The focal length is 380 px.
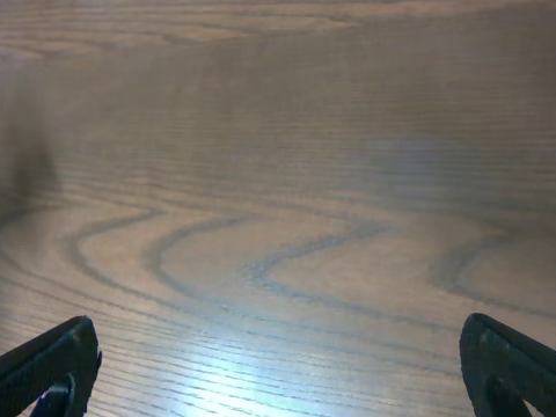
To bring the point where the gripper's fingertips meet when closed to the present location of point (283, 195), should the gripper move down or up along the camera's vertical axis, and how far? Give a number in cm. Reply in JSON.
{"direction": "up", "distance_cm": 4.5}

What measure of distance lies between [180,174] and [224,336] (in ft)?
0.49

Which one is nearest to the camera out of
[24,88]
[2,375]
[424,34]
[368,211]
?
[2,375]

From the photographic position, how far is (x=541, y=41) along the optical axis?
28.2 cm

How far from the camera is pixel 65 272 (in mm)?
353

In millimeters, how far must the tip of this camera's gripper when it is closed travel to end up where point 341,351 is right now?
191

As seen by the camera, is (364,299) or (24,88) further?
(24,88)

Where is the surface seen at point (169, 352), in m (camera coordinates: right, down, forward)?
(-0.088, 0.117, 0.304)

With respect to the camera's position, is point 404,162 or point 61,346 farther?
point 404,162

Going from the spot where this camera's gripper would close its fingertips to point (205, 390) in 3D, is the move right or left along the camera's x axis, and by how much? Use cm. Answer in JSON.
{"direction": "left", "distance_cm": 5.4}

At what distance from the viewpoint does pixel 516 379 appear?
0.247ft

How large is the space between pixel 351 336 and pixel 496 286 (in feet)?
0.34

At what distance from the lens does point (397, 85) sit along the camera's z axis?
30.6cm

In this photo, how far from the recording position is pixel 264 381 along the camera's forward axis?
0.911 ft

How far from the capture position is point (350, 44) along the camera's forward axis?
1.074 ft

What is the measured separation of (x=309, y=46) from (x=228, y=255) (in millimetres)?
199

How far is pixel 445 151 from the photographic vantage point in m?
0.28

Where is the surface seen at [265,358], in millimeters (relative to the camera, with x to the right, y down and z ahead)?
(-9, 112, 282)

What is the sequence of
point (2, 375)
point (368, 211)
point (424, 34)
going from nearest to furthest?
point (2, 375)
point (368, 211)
point (424, 34)

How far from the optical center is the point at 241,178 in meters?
0.32

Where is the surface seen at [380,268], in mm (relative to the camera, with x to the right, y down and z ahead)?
(74, 43, 274)

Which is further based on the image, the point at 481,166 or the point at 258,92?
the point at 258,92

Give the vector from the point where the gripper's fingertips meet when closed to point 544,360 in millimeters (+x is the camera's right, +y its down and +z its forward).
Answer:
(50, -6, -26)

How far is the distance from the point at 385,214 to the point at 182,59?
0.25 metres

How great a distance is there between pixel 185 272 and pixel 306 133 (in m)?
0.15

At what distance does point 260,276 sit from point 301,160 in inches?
3.96

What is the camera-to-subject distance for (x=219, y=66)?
0.36 meters
